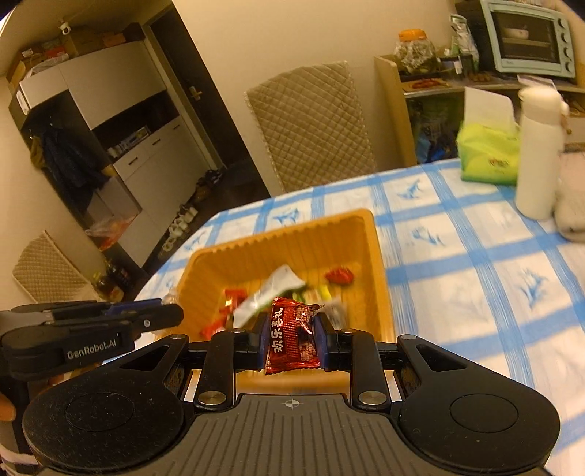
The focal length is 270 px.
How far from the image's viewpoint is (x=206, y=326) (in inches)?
14.50

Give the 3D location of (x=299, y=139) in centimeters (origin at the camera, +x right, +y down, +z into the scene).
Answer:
(3.0, -46.6, 105.1)

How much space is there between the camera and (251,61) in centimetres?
101.3

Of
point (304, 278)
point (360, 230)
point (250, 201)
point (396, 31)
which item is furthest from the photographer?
point (250, 201)

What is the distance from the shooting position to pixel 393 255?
347 mm

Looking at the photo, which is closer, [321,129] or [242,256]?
[242,256]

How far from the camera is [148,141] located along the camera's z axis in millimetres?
2171

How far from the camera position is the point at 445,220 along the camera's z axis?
0.354 meters

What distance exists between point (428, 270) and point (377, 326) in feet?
0.425

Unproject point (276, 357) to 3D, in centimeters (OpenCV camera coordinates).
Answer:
(-0.8, 5.2, 12.9)

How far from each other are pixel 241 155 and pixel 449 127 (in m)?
2.538

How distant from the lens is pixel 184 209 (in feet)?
8.210

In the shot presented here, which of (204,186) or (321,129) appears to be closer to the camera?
(321,129)

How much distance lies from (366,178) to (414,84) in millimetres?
542

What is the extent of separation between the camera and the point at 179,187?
2.563 m

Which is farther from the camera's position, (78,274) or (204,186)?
(204,186)

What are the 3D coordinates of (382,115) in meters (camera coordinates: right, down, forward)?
(0.423, -0.643, 1.111)

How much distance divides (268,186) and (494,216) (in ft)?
4.302

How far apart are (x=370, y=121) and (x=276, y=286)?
3.582 ft

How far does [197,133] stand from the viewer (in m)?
2.803

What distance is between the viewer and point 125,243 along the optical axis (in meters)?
1.907

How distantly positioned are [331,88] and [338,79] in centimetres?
4.6

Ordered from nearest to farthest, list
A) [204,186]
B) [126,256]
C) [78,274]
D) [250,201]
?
[78,274], [126,256], [250,201], [204,186]
